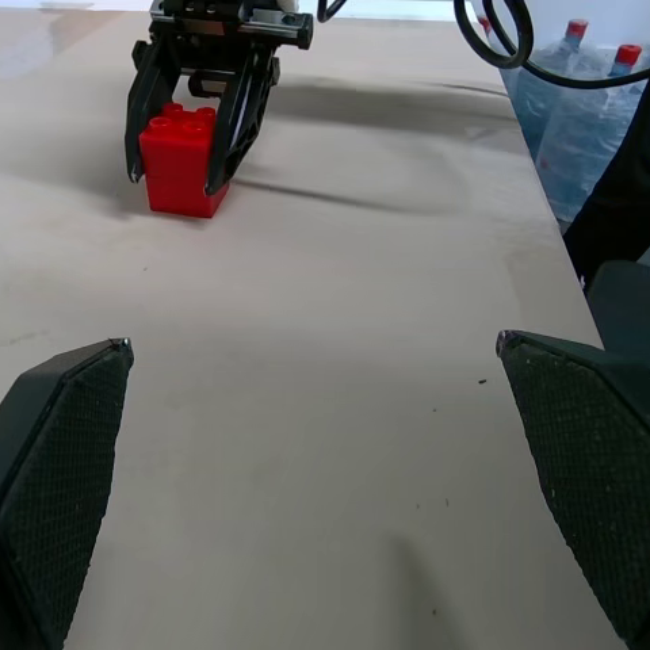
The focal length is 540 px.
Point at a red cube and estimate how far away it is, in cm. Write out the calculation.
Position in the image: (179, 164)
Edges: (173, 104), (191, 217)
Size in the image = sqrt((191 - 173)**2 + (217 - 104)**2) = 114 px
Real size ~ 5.2 cm
Depth = focal length * real size / size in the image = 540 * 5.2 / 114 = 24.6 cm
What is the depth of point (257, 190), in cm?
28.2
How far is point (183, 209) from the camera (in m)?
0.255
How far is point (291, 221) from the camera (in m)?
0.261
